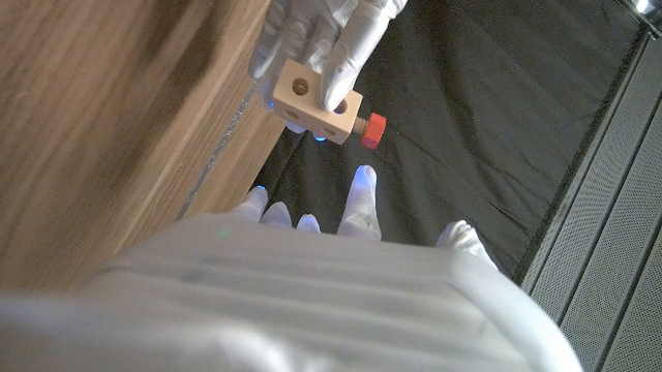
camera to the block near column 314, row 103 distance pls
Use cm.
16.6 cm.
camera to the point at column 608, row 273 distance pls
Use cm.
117.0 cm.
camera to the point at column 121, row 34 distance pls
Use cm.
16.3 cm.
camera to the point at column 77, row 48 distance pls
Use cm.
14.5 cm.
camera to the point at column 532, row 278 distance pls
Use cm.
121.9 cm.
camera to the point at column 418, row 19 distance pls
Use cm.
68.1 cm.
